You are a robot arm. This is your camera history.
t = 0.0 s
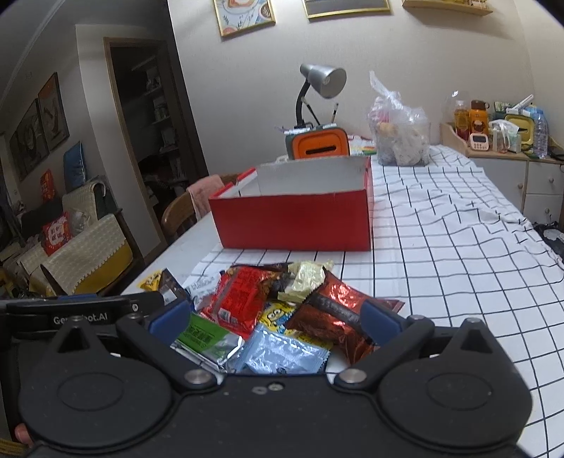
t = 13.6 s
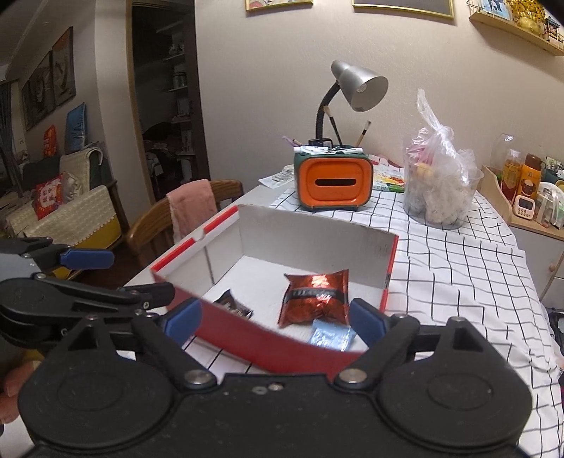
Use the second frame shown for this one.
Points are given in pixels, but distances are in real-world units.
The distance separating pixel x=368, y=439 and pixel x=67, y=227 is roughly 1.895 meters.
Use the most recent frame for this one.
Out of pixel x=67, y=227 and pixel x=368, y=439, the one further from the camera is pixel x=67, y=227.
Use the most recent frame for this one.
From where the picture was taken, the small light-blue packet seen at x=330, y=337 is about 0.310 meters away.
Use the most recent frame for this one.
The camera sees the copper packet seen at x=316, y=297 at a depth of 0.345 meters.
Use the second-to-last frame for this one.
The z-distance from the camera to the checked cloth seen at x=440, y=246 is 0.366 meters.
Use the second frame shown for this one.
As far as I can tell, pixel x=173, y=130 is 3.186 meters from the camera.
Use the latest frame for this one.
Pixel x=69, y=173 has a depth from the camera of 1.559 meters.
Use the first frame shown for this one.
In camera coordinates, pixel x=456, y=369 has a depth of 0.050 meters.
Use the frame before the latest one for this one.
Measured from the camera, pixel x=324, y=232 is 0.413 meters away.
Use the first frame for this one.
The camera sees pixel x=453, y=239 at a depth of 0.373 meters.
